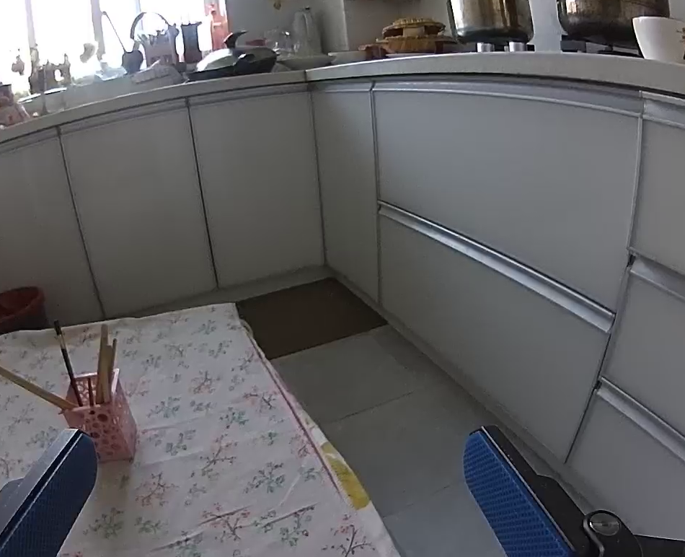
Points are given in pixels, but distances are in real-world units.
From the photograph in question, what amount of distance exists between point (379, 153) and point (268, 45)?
848mm

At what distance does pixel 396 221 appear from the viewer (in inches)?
44.92

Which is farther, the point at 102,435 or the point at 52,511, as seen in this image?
the point at 102,435

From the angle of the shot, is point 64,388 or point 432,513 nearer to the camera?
point 64,388

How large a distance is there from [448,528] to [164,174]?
120.9 centimetres

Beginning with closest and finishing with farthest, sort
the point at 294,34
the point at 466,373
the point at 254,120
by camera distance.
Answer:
the point at 466,373
the point at 254,120
the point at 294,34

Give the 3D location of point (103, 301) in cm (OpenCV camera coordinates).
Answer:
(-77.3, 6.8, 129.2)

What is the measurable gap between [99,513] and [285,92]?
1.282 m

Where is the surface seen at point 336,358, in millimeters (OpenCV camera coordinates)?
(-16, 228, 1248)

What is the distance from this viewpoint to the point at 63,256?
117.7cm

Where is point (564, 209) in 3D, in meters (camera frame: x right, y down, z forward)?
(0.361, -0.113, 0.650)

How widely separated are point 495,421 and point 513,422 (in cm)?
8.5

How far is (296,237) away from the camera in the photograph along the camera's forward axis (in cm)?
155.2

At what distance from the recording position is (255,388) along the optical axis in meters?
0.638

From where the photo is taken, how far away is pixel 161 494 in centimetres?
45.2

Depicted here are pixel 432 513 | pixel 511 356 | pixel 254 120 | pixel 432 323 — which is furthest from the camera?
pixel 254 120

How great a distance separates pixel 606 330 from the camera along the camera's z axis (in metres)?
0.617

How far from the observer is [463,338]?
3.252 ft

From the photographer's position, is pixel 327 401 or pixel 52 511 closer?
pixel 52 511

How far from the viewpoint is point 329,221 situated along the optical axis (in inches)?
59.42

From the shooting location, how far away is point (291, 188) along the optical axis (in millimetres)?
1471

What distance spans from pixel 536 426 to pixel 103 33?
2.052 meters

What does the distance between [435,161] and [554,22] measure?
2.128ft
